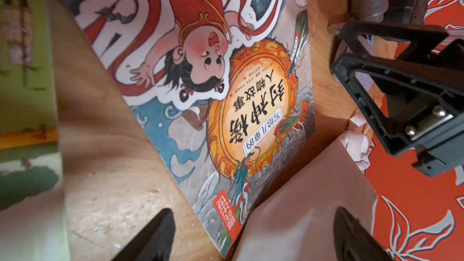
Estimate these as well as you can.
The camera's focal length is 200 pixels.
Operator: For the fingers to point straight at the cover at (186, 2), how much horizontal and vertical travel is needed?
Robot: 3.4 cm to the left, then 8.3 cm up
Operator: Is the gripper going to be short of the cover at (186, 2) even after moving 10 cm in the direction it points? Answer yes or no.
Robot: no
